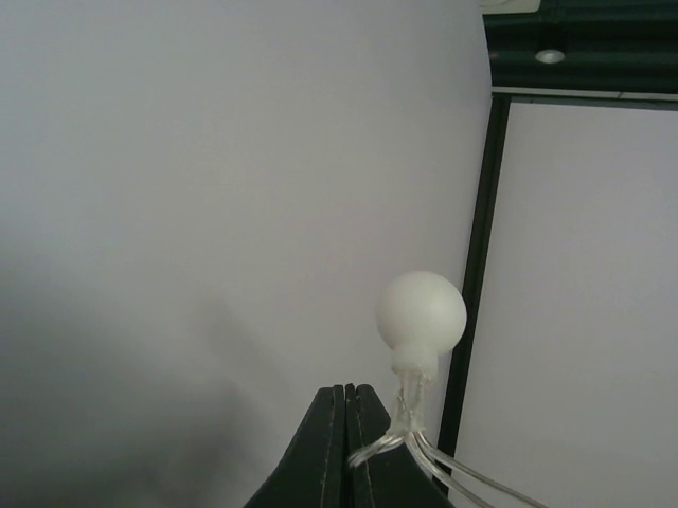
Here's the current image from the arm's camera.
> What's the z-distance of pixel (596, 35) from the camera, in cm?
That's 227.5cm.
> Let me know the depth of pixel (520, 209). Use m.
The camera is 0.679m from pixel (520, 209).
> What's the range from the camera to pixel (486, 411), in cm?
68.4cm.
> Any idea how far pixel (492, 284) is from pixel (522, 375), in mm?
Approximately 155mm.
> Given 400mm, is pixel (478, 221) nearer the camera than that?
no
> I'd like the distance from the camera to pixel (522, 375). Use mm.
About 671mm.
